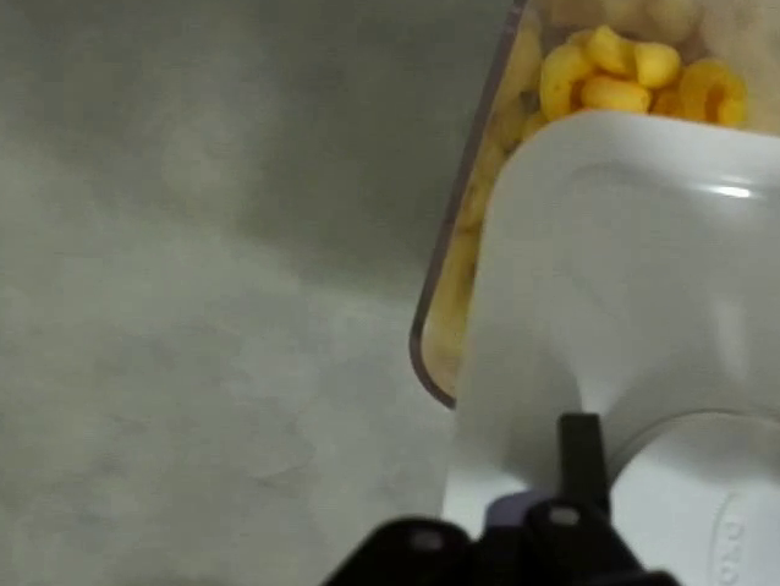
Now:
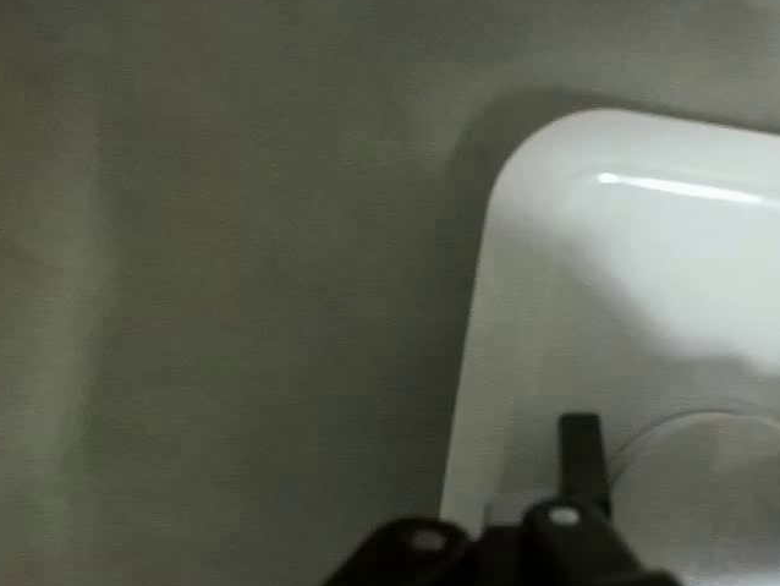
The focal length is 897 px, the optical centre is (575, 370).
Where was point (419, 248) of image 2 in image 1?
out of view
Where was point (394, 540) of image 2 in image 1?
on the gripper
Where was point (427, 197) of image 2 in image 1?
out of view
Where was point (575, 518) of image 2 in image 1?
on the gripper
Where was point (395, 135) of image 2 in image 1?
out of view
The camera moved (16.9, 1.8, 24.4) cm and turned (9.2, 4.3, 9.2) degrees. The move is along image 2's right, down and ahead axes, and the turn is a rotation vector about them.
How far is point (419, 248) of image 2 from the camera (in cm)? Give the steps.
In image 1: out of view, so can't triangulate
Depth by eye ≈ 20.5 cm
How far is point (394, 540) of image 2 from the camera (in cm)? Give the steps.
In image 1: it moves with the camera, so can't triangulate
Depth by eye ≈ 11.6 cm
